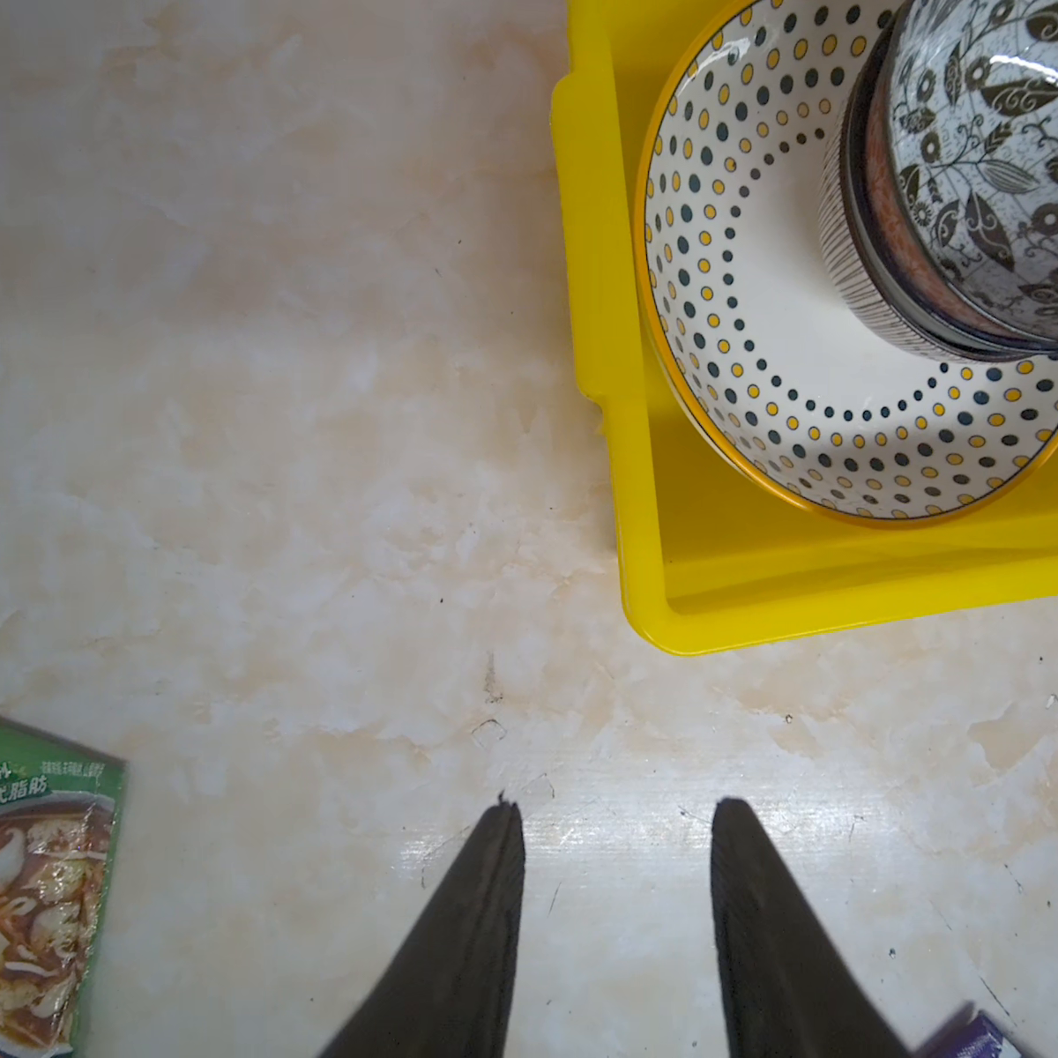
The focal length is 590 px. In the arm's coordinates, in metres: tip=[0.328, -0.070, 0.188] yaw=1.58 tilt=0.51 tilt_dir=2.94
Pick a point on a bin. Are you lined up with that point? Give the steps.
Bin: pixel (948, 577)
Spot straight below the gripper: (558, 637)
Error right in the image ≈ 0.123 m
Error up in the image ≈ 0.032 m
Image right, in the arm's axes = (cos(yaw), sin(yaw)) = (cos(1.58), sin(1.58)) = (-0.009, 1.000)
Image up, in the arm's axes = (-sin(yaw), cos(yaw)) = (-1.000, -0.009)
Move = error right × image right + error up × image up = 0.123 × (-0.009, 1.000) + 0.032 × (-1.000, -0.009) = (-0.033, 0.123) m
New position = tip + move = (0.328, -0.070) + (-0.033, 0.123) = (0.295, 0.053) m
Length of the move = √((-0.033)² + 0.123²) = 0.127 m
Lined up (within 0.02 m)? 0.127 ≥ 0.02, so no
